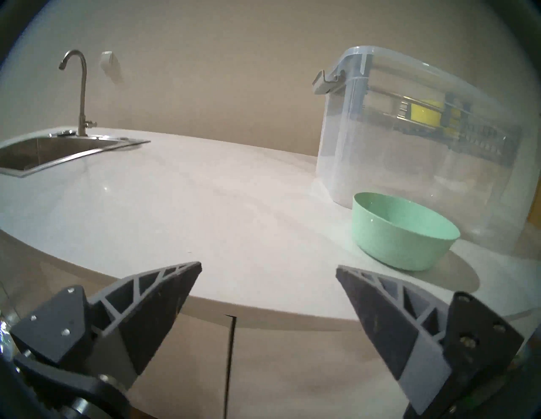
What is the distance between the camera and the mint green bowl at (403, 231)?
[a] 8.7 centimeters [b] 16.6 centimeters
[b] 16.6 centimeters
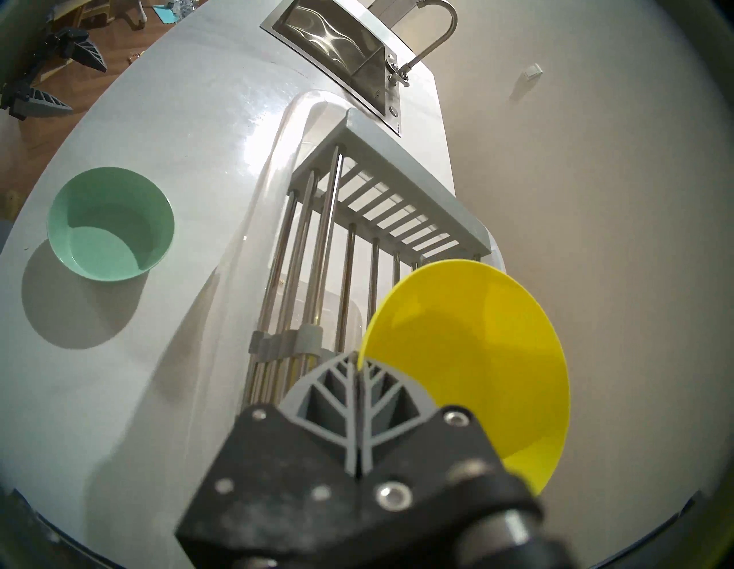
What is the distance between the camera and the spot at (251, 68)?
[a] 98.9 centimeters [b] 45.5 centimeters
[b] 45.5 centimeters
